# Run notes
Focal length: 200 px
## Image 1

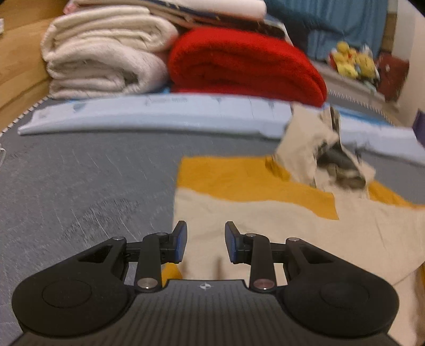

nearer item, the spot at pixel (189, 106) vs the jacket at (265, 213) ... the jacket at (265, 213)
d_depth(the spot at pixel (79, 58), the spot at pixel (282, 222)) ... 22.5 cm
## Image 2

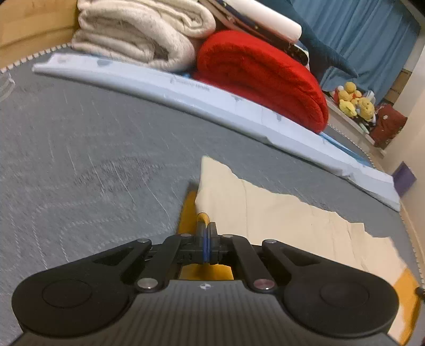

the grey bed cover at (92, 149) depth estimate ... 29.7 cm
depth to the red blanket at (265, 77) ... 58.0 cm
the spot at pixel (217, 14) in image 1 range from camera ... 49.9 cm
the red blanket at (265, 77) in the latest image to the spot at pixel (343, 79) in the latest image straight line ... 148.3 cm
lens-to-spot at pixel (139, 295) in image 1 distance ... 5.2 cm
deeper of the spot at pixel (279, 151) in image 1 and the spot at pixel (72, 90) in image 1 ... the spot at pixel (72, 90) in image 1
